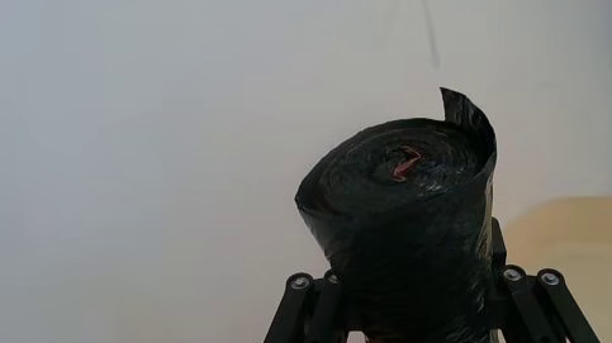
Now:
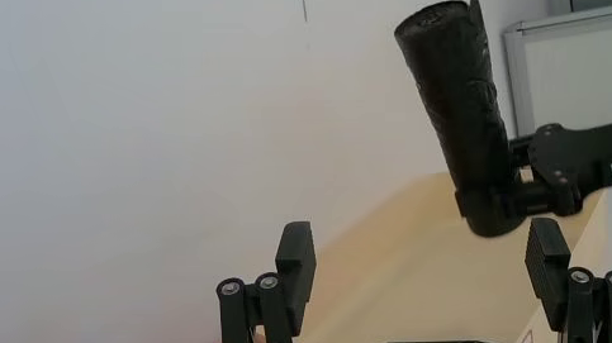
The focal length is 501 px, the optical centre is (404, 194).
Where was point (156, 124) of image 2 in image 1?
hidden
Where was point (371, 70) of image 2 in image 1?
[493, 106]
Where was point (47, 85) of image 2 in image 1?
[247, 141]
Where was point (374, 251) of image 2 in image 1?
hidden
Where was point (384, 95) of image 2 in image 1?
[504, 128]
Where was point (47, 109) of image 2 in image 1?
[247, 160]
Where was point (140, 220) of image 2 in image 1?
[308, 246]
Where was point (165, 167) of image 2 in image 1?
hidden
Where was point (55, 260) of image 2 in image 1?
[251, 276]
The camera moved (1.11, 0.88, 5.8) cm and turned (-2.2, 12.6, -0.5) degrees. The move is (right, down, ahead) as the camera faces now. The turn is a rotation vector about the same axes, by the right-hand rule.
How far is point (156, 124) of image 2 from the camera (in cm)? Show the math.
Same point in image 1: hidden, so can't triangulate
Estimated depth ≈ 37.8 cm
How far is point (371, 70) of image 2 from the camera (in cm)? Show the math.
Same point in image 1: (493, 106)
Lens distortion: small
Corrected for the turn = (493, 106) rotated by (2.2, -12.6, 0.5) degrees = (383, 88)
Disparity in y = 88 - 70 = 18 px
Pixels from centre = 88 - 194 = -106 px
Depth = (focal length × move down - pixels from centre × move ahead) / disparity = (501 × 0.88 - (-106) × 5.8) / 18 = (440.88 - (-614.8)) / 18 = 1055.68 / 18 = 58.6 cm
